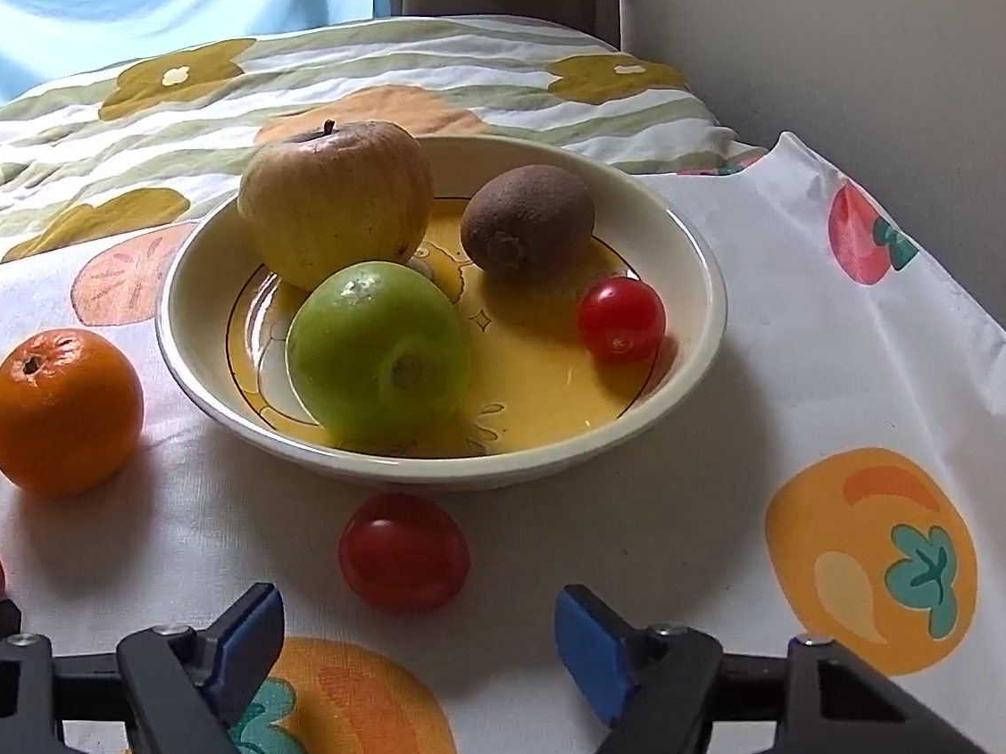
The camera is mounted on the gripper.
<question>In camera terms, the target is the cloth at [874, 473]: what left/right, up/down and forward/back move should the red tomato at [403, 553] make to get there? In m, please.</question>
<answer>0.164 metres right; 0.016 metres up; 0.029 metres forward</answer>
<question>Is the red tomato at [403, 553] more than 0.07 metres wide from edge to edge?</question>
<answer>no</answer>
